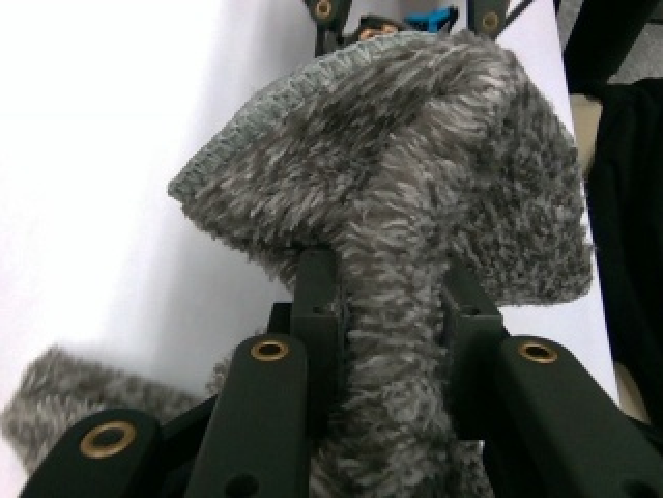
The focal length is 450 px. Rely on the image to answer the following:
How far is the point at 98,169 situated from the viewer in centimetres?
19.9

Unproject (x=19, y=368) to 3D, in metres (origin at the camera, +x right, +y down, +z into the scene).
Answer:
(-0.118, 0.045, 0.170)

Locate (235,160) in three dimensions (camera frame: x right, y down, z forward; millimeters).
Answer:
(-19, -17, 88)

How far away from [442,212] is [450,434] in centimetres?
3.8

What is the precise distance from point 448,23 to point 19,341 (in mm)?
229

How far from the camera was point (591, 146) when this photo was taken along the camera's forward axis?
1.060ft

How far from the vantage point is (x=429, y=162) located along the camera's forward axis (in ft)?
0.265

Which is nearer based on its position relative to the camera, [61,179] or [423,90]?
[423,90]

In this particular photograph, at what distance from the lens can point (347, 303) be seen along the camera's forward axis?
7.9 centimetres

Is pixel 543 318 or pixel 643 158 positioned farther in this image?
pixel 643 158

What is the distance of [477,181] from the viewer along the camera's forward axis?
3.38 inches

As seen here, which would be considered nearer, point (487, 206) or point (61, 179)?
point (487, 206)

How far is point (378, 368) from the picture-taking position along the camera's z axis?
2.92 inches

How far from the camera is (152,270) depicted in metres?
0.184

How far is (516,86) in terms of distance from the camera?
81 mm

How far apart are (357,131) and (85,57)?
194mm

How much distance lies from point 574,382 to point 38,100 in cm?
24.2
